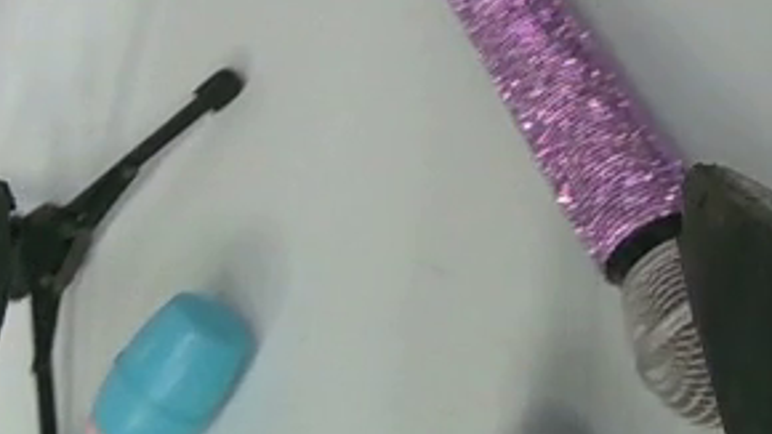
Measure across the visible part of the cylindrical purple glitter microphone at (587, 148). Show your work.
Actual size ≈ 3.8 cm
Edge pixels: (544, 170), (648, 117)
Apparent size = √((648 - 544)² + (170 - 117)²) = 117 px
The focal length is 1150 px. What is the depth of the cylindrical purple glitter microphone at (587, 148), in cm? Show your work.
Depth = focal length · actual size / apparent size = 1150 · 3.8 / 117 = 37.4 cm
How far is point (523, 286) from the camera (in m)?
0.409
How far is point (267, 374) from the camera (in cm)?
46.9
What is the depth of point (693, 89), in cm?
39.7
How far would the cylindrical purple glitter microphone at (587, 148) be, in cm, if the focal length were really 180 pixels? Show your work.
Depth = focal length · actual size / apparent size = 180 · 3.8 / 117 = 5.8 cm
